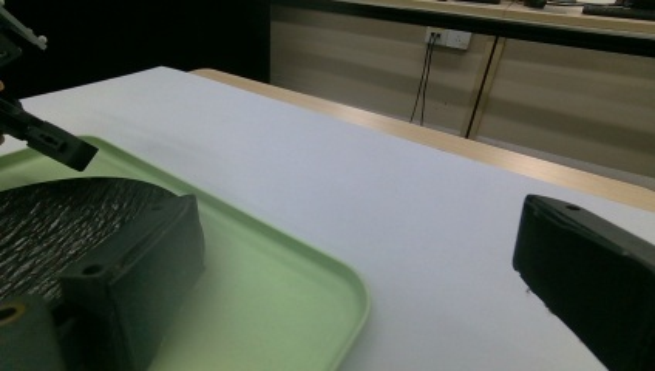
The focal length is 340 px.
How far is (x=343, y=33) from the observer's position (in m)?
1.578

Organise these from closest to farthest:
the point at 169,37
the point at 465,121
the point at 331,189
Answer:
1. the point at 331,189
2. the point at 169,37
3. the point at 465,121

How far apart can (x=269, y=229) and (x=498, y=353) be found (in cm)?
17.4

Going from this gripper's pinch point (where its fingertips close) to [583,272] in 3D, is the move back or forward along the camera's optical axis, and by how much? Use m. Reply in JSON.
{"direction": "back", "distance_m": 0.048}

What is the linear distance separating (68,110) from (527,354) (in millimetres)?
570

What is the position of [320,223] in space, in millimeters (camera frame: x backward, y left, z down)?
(-290, 5, 33)

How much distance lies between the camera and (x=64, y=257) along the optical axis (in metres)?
0.216

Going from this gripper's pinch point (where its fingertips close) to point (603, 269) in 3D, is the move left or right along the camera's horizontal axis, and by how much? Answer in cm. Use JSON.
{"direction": "right", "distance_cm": 4.2}

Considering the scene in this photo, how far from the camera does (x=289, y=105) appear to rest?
0.507 meters

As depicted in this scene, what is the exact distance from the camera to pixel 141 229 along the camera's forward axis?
0.237ft

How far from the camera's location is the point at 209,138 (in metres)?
0.407

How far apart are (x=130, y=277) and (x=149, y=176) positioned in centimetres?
29.4

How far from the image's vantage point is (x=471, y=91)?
1.434 m

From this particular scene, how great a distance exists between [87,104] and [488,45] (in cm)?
137.5

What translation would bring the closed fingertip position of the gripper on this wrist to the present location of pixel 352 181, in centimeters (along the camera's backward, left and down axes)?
(-23.2, -1.8, -1.0)

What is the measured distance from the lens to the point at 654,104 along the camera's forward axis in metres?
1.172

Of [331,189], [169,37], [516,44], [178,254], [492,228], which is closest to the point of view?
[178,254]

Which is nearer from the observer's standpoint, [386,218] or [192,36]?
[386,218]

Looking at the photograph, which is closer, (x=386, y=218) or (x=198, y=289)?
(x=198, y=289)

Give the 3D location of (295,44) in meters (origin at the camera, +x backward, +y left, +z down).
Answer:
(-1.722, 0.160, -0.724)

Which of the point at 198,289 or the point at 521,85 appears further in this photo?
the point at 521,85

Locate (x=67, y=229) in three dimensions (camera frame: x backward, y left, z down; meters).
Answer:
(-0.235, 0.183, 0.031)

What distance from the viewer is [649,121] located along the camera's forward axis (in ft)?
3.938

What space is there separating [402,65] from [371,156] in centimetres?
127.0

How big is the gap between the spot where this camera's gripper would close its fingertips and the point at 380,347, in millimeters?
129

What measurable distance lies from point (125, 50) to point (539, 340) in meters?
1.129

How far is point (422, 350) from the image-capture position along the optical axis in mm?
200
